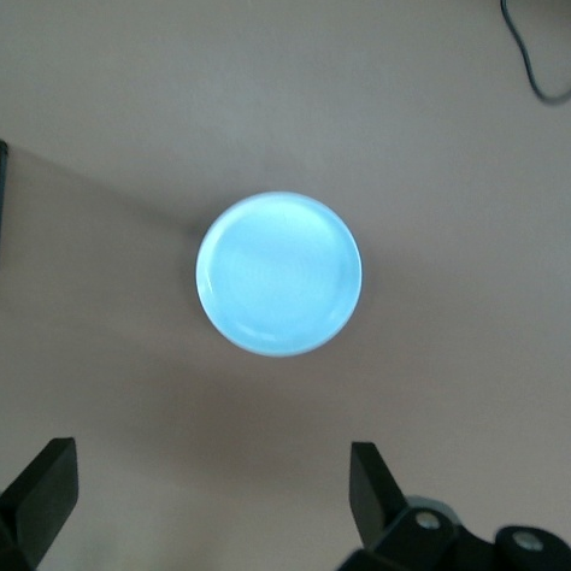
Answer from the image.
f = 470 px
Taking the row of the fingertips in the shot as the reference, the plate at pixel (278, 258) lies above it.
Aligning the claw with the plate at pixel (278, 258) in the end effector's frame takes 4.9 cm right and 4.5 cm up.
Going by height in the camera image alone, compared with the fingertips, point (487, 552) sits lower.
